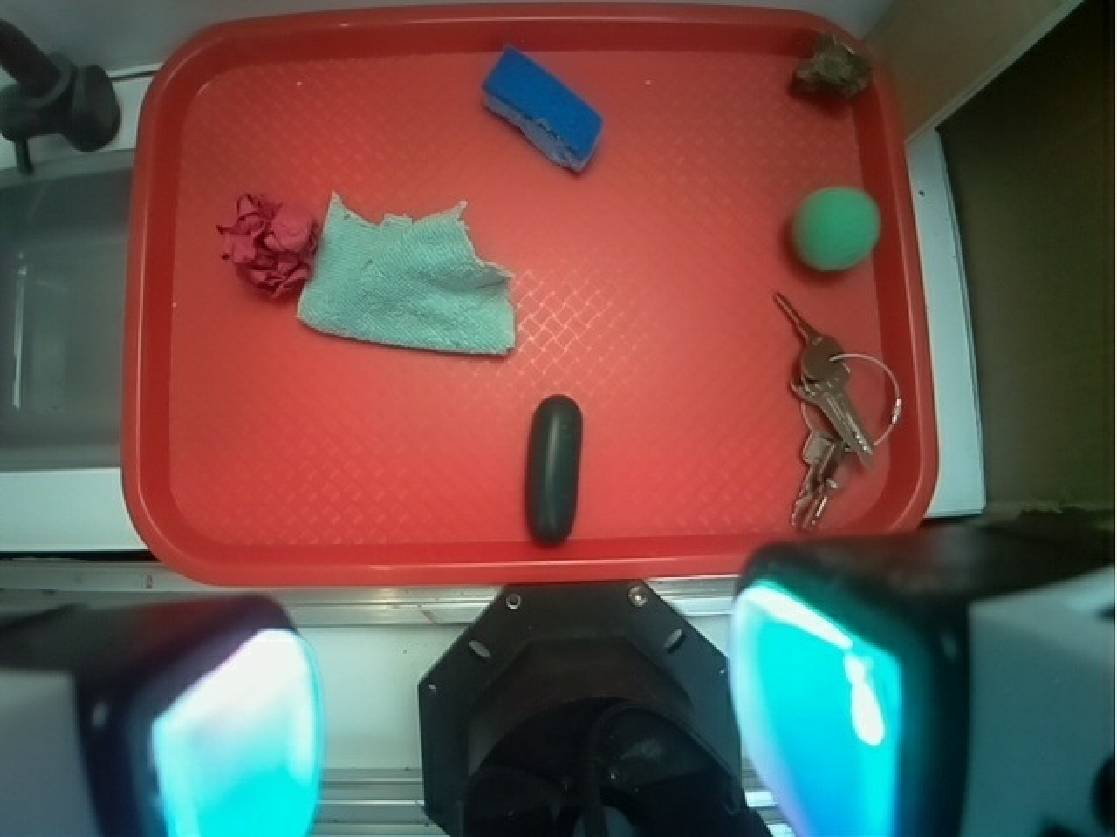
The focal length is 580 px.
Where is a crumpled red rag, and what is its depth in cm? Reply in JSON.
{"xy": [266, 244], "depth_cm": 29.8}
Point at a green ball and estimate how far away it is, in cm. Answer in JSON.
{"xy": [835, 231], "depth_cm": 29.2}
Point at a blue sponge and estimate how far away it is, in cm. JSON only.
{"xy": [541, 105], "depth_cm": 30.7}
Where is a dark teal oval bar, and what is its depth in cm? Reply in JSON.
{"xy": [552, 466], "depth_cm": 28.7}
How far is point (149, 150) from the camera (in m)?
0.30
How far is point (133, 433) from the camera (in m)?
0.29
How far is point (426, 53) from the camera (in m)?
0.32
